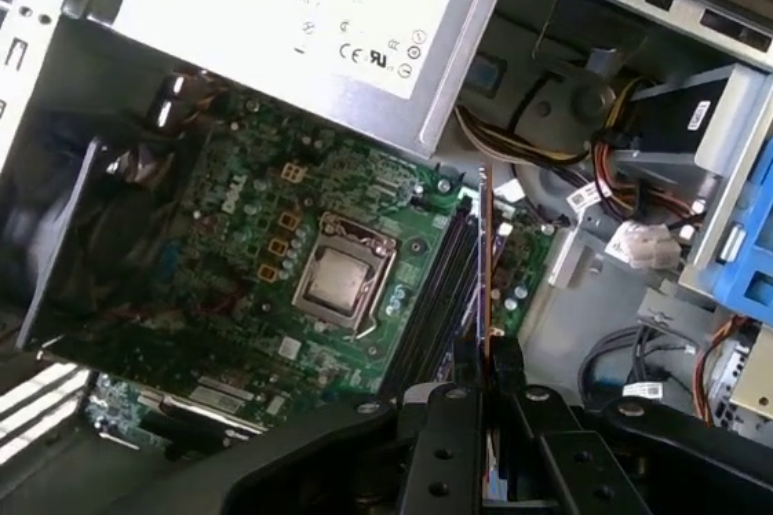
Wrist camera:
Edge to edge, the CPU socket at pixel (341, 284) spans 5cm.
